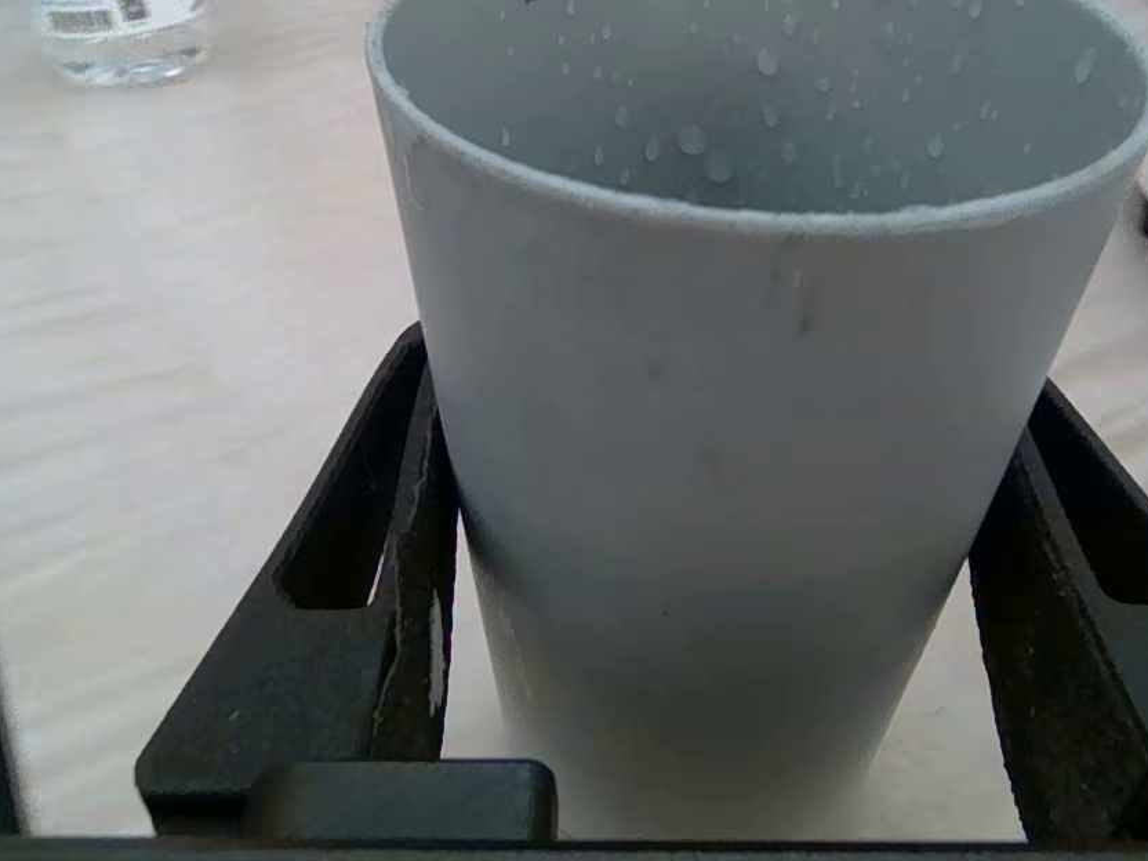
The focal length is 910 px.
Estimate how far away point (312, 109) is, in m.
0.36
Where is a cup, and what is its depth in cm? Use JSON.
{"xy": [772, 141], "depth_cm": 12.2}
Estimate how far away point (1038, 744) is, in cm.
8.3
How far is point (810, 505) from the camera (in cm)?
7.3
